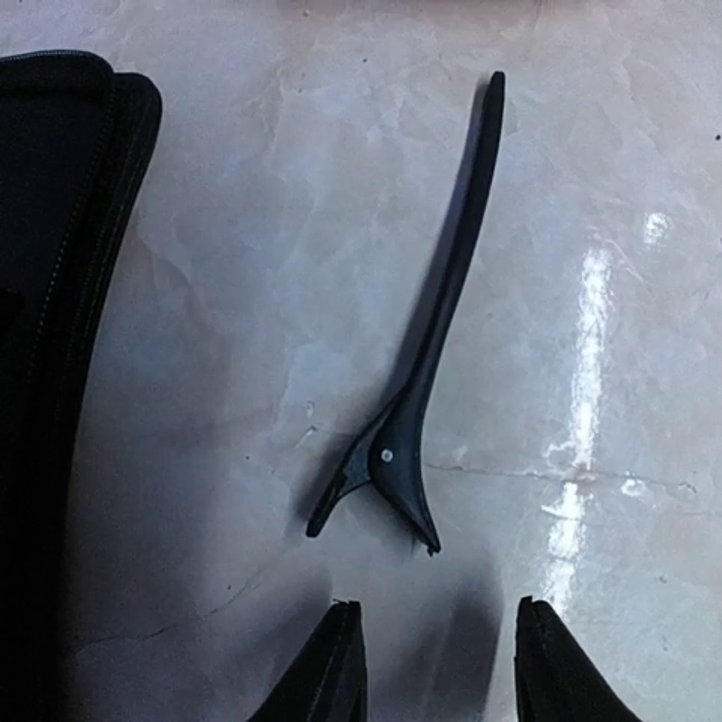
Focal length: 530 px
the thin black elongated hair clip located at x=382, y=459 L/R of the fingertips = left
the thin black elongated hair clip located at x=382, y=459 approach-axis distance ahead of gripper = 1.7 centimeters
